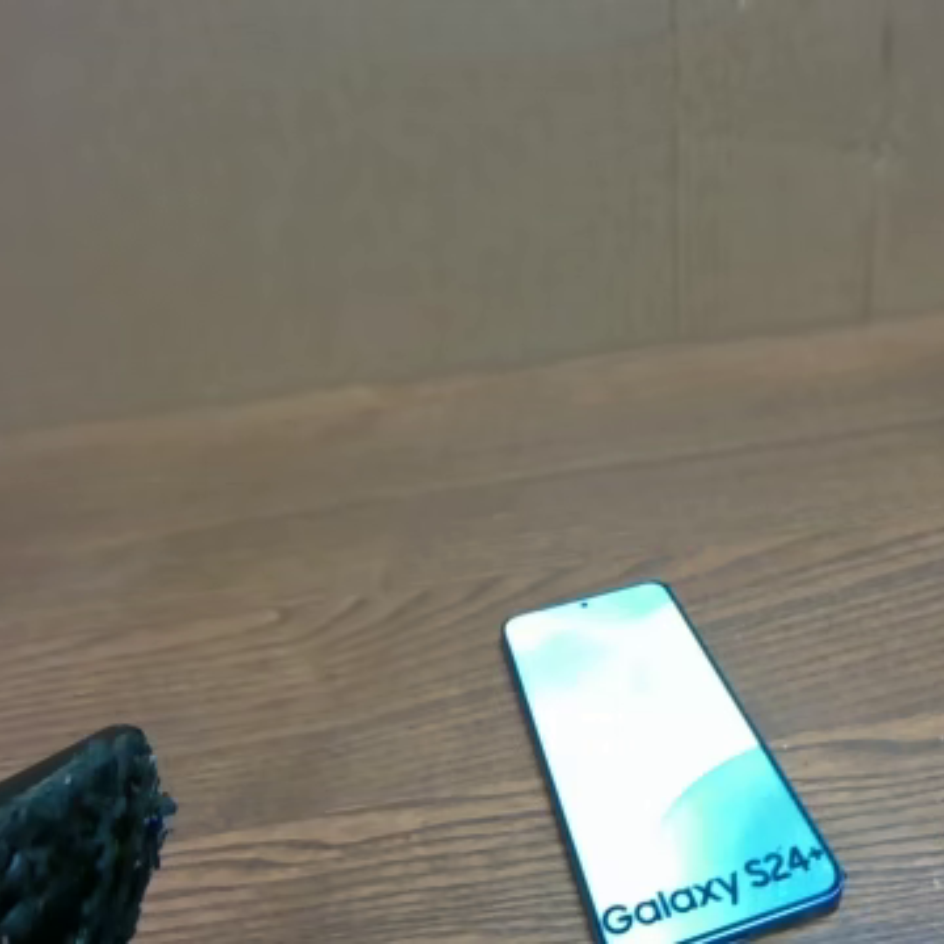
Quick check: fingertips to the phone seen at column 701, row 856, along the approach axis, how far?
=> Approx. 11.0 centimetres.
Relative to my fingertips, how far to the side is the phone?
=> Right by 3.8 centimetres.
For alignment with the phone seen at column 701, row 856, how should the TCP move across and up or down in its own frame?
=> Right by 3.8 centimetres, then down by 14.6 centimetres.
